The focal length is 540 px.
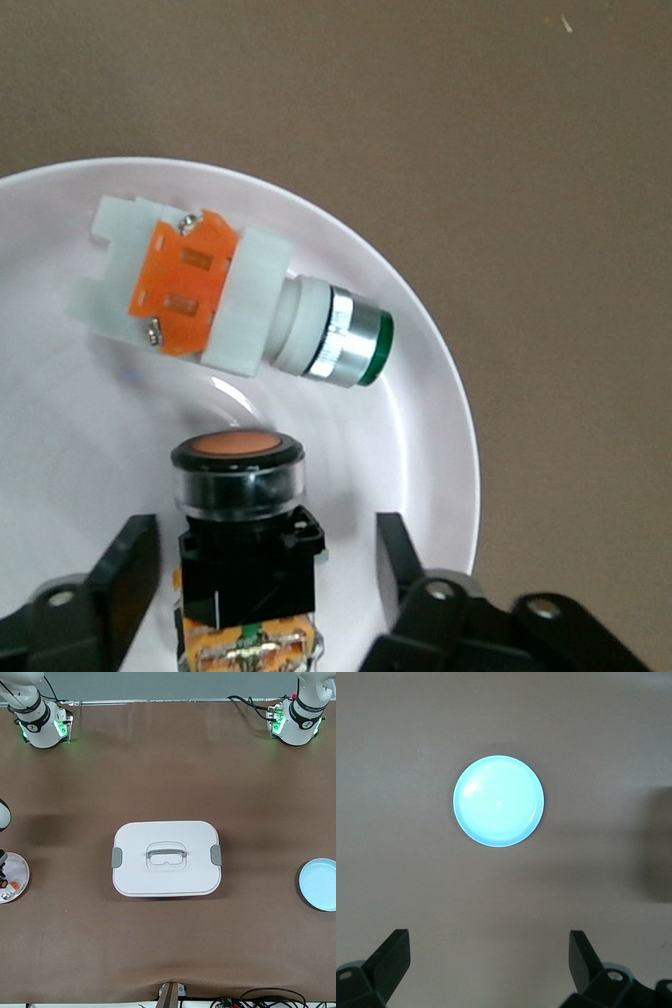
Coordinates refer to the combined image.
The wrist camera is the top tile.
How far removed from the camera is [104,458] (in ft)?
0.48

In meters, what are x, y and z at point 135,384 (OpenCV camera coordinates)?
(-0.056, 0.014, 0.148)

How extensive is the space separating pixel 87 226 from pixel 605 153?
18.2 centimetres

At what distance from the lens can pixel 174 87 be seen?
0.16 m

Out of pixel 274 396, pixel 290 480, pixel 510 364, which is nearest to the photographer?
pixel 290 480

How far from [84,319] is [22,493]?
51 millimetres

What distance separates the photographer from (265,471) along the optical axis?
0.13m

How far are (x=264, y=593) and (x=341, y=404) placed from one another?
0.190 ft

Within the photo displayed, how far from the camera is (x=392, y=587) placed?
0.12 metres

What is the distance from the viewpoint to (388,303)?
160 mm

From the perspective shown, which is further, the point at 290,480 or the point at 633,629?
the point at 633,629

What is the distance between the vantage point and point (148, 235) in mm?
133

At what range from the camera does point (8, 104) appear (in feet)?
0.47

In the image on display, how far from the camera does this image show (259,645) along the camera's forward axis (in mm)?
131

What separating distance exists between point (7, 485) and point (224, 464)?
0.06 meters

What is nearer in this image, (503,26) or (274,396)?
(274,396)

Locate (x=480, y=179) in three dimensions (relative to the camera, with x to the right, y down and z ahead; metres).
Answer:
(0.049, -0.053, 0.189)
